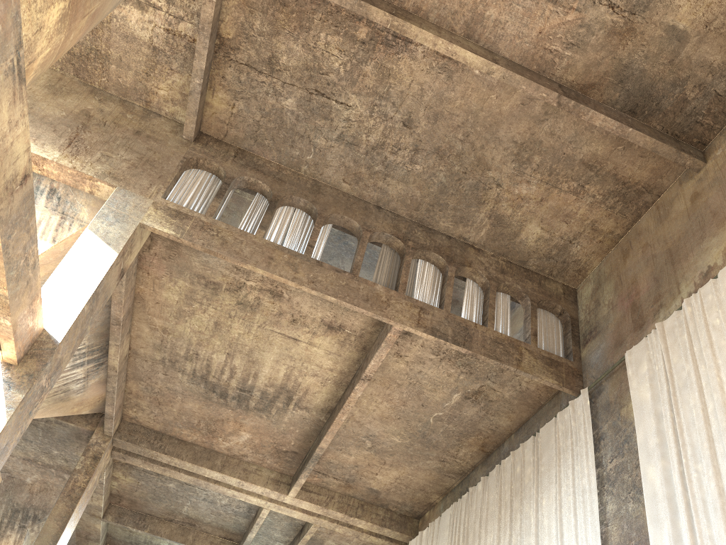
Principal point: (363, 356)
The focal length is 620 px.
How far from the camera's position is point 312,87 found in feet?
34.5

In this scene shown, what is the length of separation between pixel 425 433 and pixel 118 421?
7448mm

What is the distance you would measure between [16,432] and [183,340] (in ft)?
17.2

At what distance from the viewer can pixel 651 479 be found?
825cm

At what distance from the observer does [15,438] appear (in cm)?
772

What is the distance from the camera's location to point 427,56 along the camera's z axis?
980 cm

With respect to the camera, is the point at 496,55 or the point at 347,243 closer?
the point at 496,55

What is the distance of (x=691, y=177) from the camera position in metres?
10.2

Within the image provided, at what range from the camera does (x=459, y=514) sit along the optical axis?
13.9 meters

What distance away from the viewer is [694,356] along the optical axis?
27.3ft

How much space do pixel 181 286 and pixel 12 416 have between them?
15.4ft

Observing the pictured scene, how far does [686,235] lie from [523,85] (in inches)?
136

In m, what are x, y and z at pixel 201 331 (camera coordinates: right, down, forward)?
(-3.21, -0.50, 12.41)

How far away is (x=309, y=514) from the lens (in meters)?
16.6

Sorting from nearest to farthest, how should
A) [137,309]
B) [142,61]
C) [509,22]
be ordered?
[509,22]
[142,61]
[137,309]

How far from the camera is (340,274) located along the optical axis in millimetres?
10620

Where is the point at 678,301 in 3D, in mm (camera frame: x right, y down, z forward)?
(4732, -823, 9355)

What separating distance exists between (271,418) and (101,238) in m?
6.22

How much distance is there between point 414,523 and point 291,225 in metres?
9.08

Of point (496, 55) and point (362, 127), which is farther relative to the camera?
point (362, 127)

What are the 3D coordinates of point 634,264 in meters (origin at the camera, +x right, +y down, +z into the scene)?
(4.77, -1.62, 10.93)

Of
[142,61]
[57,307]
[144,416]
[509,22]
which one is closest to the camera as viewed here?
[57,307]

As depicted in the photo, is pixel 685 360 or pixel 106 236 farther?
pixel 106 236
